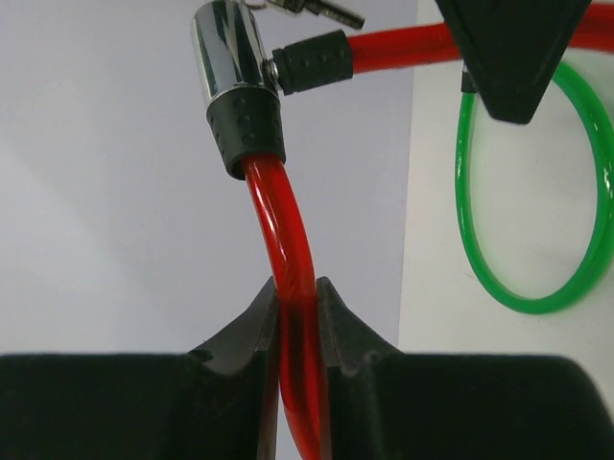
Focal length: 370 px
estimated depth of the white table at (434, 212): 46.9 cm
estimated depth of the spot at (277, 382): 10.0 cm
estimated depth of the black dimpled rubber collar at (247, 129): 11.1 cm
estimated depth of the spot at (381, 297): 59.1 cm
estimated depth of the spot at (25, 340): 53.4 cm
